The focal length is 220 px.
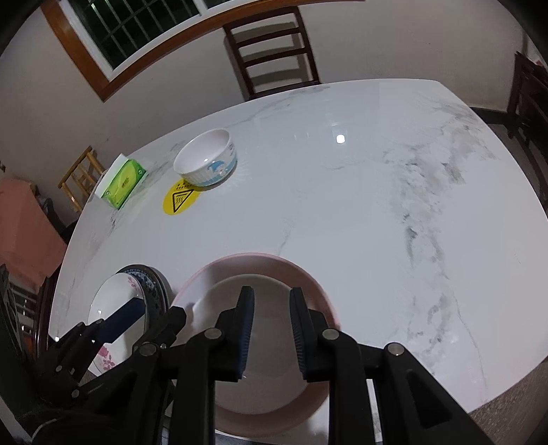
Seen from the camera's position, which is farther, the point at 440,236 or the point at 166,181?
the point at 166,181

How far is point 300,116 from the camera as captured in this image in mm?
418

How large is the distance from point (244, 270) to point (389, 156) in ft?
0.914

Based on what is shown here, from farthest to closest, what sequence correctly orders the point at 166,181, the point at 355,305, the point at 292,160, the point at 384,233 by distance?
the point at 166,181 > the point at 292,160 > the point at 384,233 > the point at 355,305

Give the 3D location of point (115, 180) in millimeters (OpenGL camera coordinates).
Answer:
(-410, 116, -443)

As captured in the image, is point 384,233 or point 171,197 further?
point 171,197

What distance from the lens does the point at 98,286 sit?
0.342m

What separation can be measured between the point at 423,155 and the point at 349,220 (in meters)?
0.184

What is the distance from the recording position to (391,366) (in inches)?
2.03

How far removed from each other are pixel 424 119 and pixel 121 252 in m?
0.679

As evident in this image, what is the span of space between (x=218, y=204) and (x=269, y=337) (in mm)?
243

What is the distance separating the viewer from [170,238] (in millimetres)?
337

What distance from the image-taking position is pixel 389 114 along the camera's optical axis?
0.352m

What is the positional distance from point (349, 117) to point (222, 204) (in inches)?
11.63

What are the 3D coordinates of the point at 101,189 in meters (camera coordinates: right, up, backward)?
(-0.452, 0.095, -0.429)

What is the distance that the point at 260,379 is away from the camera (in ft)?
0.433

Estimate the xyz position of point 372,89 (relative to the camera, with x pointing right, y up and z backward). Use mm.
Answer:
(243, 334, -423)

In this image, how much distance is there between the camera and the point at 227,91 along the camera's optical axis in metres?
0.998

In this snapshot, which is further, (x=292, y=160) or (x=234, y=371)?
(x=292, y=160)

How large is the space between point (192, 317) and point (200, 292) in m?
0.025

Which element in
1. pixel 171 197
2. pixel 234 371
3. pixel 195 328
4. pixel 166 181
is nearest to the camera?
pixel 234 371

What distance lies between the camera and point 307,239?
261 millimetres

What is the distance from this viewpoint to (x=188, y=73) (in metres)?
0.870
